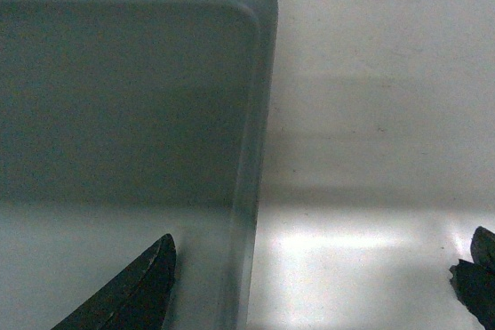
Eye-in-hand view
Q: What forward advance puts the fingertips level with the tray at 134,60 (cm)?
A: 6.7 cm along the approach axis.
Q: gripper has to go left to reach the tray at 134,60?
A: Yes.
